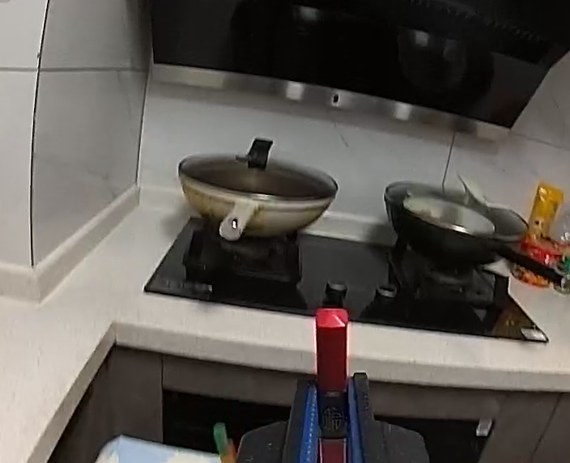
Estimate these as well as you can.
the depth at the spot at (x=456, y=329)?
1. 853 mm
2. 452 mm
1
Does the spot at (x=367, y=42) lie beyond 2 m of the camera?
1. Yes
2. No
2
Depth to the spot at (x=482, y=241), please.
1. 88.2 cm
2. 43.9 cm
1
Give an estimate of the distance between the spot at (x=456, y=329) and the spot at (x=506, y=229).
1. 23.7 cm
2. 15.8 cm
1
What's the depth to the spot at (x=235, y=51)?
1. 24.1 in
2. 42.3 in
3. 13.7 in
2
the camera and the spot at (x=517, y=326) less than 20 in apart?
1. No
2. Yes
1
